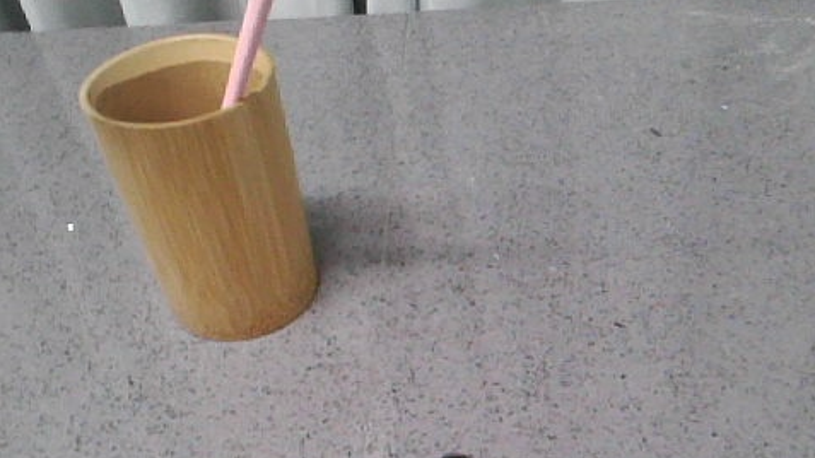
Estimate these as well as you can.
> What would you say the width of the wooden cup located at (204, 173) is?
A: 17 millimetres
B: 36 millimetres
C: 77 millimetres
D: 165 millimetres
C
> I'd like the real length of the wooden cup located at (204, 173), please.
A: 634 millimetres
B: 304 millimetres
C: 145 millimetres
C
